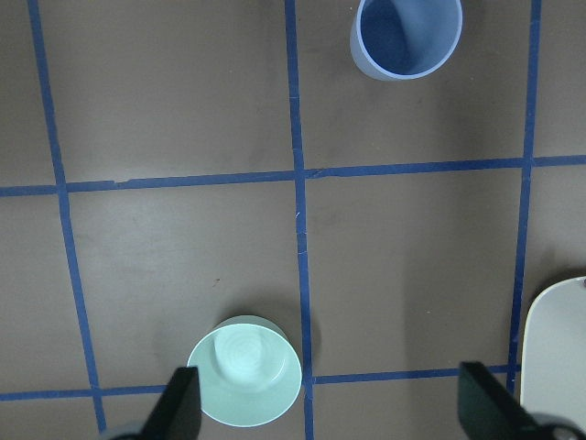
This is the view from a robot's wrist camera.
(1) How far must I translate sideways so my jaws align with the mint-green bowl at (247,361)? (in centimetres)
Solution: left by 6.8 cm
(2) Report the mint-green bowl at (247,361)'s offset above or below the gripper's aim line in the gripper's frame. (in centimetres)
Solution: down by 13.3 cm
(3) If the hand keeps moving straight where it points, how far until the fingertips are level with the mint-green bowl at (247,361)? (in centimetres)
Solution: around 30.6 cm
